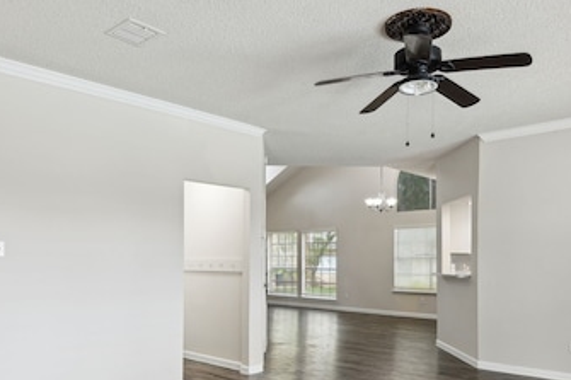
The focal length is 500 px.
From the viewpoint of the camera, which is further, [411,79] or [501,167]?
[501,167]

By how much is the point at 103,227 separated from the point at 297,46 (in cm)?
215

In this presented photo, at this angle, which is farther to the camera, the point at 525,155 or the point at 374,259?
the point at 374,259

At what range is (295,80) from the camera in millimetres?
4019

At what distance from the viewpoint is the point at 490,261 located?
5.42 metres

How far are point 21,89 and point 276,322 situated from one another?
6.84 meters

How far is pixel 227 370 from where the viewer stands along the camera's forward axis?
17.4 ft

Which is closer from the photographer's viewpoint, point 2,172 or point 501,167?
point 2,172

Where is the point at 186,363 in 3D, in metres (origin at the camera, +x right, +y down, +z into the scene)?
(-1.16, 2.06, 5.67)

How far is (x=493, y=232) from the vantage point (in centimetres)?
544

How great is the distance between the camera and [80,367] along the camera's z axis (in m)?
3.89

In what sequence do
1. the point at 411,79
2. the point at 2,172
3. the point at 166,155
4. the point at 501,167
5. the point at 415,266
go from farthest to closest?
1. the point at 415,266
2. the point at 501,167
3. the point at 166,155
4. the point at 2,172
5. the point at 411,79

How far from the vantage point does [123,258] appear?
4.25 metres

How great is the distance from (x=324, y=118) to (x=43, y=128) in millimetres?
2493

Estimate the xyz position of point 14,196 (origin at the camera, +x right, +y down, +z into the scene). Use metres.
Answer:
(-1.96, 0.07, 3.71)

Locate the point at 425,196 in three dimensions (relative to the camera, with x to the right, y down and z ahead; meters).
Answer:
(3.00, 0.18, 10.53)

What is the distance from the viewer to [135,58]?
365 centimetres

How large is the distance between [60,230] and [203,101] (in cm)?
163

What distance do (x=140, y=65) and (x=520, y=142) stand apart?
3931mm

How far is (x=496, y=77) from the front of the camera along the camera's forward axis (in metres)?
3.90

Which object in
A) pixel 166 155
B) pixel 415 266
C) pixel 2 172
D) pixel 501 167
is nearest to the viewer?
pixel 2 172

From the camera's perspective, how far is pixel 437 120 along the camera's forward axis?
201 inches

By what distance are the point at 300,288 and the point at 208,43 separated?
966 centimetres
